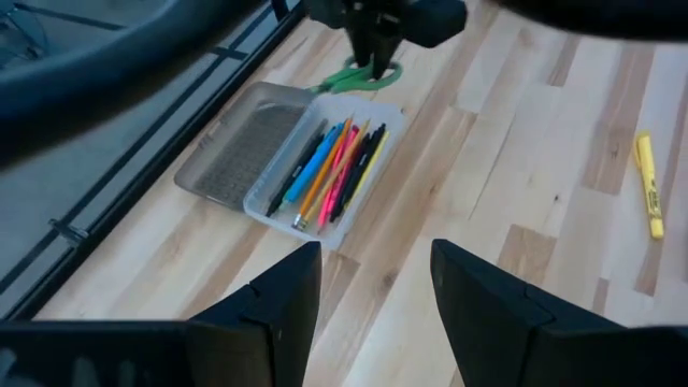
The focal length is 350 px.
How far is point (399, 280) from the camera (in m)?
0.379
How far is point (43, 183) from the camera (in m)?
1.990
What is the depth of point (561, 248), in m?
0.361
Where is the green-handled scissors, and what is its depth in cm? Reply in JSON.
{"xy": [352, 79], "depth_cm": 40.2}
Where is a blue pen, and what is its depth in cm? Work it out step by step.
Pixel: (306, 175)
Edges: (288, 201), (343, 123)
Size in the image = sqrt((343 - 288)**2 + (201 - 123)**2) = 95 px
Real size ~ 13.3 cm
Depth = focal length * real size / size in the image = 350 * 13.3 / 95 = 49.0 cm
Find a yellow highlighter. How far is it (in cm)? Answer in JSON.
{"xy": [643, 145], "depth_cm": 39.2}
